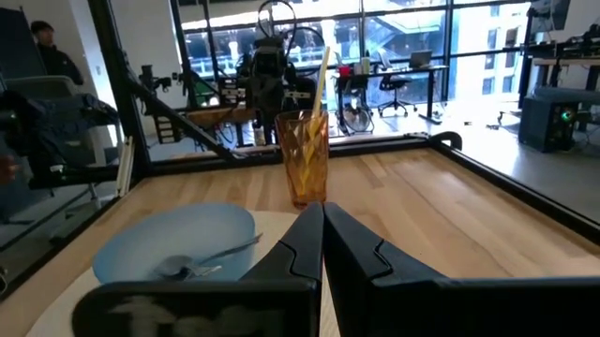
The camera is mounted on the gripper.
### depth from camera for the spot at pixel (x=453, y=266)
35.4 centimeters

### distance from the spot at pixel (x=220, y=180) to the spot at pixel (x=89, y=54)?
344.4 centimeters

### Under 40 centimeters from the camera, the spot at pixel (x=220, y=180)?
no

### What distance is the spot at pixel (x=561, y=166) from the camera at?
258.1 centimeters

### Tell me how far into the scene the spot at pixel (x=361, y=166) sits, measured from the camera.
69.3 centimeters

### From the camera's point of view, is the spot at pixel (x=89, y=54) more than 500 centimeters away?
no

